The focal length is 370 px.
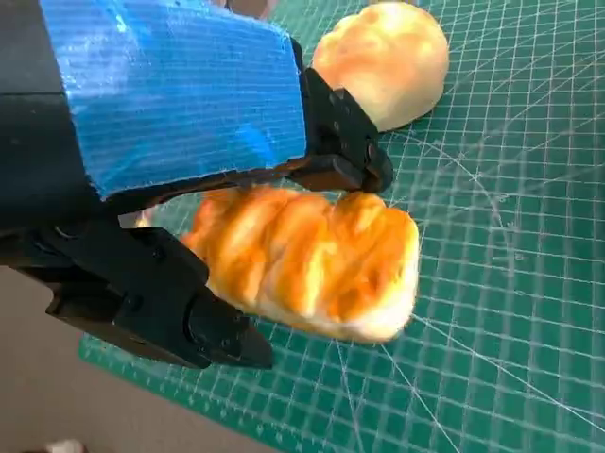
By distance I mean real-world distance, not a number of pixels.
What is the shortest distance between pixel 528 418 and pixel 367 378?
0.189 feet

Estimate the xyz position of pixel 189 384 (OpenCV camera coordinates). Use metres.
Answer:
(-0.053, 0.074, 0.175)

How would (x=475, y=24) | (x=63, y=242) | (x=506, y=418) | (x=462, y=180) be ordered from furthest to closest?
(x=475, y=24) > (x=462, y=180) > (x=506, y=418) > (x=63, y=242)

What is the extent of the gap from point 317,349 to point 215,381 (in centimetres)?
5.1

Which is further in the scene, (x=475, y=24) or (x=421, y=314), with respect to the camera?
(x=475, y=24)

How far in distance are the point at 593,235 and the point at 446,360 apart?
8.0cm

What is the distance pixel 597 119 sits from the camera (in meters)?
0.177

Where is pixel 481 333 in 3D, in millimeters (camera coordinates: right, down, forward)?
(72, 42, 146)

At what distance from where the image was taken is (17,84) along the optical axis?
47mm

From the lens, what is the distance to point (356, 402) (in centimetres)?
14.8

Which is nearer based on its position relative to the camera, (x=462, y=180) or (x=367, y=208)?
(x=367, y=208)

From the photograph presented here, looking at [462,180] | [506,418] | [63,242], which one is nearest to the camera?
[63,242]

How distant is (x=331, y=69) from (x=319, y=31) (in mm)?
115

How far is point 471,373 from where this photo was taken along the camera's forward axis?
0.461 feet

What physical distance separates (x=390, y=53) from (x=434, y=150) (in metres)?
0.055

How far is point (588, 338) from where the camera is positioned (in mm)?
134

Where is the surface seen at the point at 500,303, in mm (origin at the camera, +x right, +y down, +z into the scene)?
(81, 30, 150)

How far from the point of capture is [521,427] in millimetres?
127

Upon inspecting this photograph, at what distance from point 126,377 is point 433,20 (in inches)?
9.68

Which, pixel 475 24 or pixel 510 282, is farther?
pixel 475 24

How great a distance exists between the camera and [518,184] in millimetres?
173

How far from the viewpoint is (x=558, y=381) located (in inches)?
5.13

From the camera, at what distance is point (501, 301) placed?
15.0 cm
